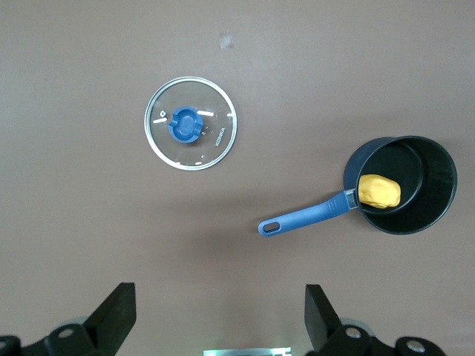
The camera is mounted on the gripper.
Horizontally, the blue knob is offset from the gripper to the left.
Along the gripper's pointing direction, the blue knob lies ahead of the fingertips by 341 mm.
